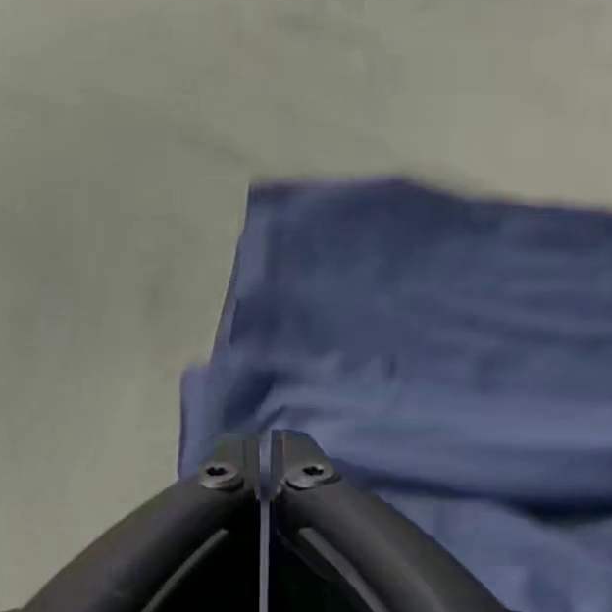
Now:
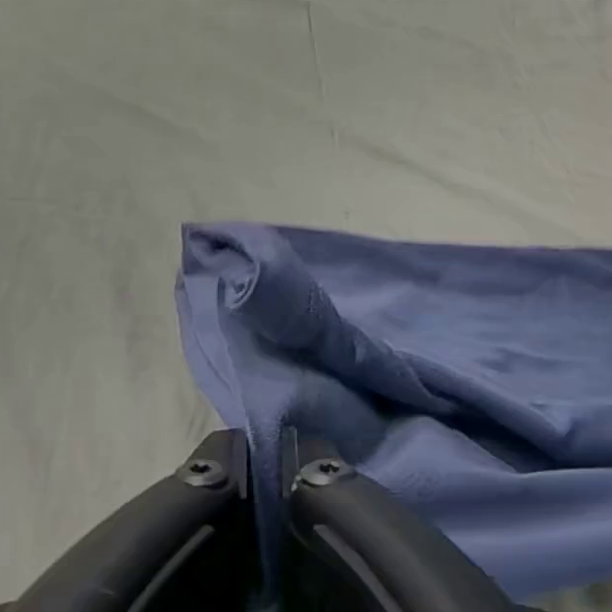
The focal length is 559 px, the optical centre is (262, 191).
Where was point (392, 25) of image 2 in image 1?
[455, 56]
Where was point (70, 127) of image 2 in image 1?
[120, 145]
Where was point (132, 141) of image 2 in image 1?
[182, 159]
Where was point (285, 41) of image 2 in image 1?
[345, 70]
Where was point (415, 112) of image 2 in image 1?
[478, 135]
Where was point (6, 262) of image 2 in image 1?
[42, 267]
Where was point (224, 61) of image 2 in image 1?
[280, 88]
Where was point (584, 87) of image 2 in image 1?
out of view
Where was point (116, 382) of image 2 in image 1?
[140, 389]
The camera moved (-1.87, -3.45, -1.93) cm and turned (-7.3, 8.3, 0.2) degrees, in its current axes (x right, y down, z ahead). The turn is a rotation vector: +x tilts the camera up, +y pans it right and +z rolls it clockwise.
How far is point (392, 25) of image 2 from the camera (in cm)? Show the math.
In image 1: (455, 56)
Lens distortion: too large to triangulate
Depth by eye ≈ 57.2 cm
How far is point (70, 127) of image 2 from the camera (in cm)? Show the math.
In image 1: (120, 145)
Lens distortion: too large to triangulate
Depth by eye ≈ 38.6 cm
